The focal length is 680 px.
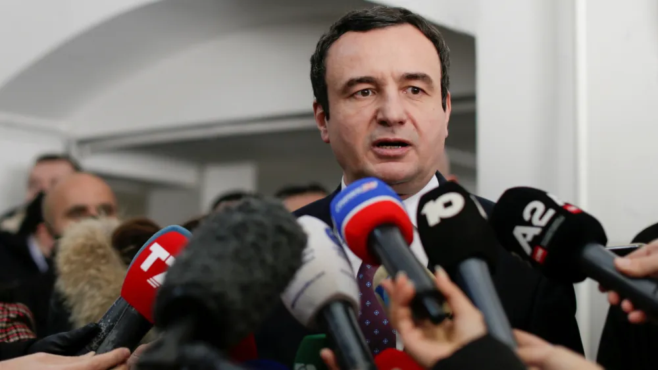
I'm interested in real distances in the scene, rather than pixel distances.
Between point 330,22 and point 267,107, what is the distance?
48 centimetres

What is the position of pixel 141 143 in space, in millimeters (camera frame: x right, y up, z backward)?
(-943, 210, -3406)

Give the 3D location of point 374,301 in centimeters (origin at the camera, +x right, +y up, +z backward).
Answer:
(6, -15, -89)

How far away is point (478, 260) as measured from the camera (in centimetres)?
67

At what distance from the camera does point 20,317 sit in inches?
50.4

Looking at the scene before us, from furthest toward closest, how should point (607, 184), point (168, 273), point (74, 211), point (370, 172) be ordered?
point (74, 211), point (607, 184), point (370, 172), point (168, 273)

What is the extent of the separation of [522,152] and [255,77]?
1466 mm

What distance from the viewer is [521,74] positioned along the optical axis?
1.73 meters

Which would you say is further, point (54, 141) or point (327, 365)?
point (54, 141)

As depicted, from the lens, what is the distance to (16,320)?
4.16 feet

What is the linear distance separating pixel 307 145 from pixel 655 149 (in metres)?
2.53

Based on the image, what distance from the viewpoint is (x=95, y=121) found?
336 centimetres

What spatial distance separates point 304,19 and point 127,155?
1581 millimetres

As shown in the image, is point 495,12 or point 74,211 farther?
point 74,211

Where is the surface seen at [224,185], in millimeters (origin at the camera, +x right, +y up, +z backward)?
(-659, -2, -4285)

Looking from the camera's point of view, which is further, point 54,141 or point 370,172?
point 54,141

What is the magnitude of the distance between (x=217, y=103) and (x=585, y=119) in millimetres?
1811

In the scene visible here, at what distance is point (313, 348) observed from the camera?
2.46 feet

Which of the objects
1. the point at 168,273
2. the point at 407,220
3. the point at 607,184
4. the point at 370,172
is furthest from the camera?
the point at 607,184

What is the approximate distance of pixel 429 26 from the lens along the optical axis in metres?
1.09

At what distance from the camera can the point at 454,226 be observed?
0.67m

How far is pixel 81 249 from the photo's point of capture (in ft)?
4.43

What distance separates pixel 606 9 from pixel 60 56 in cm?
224
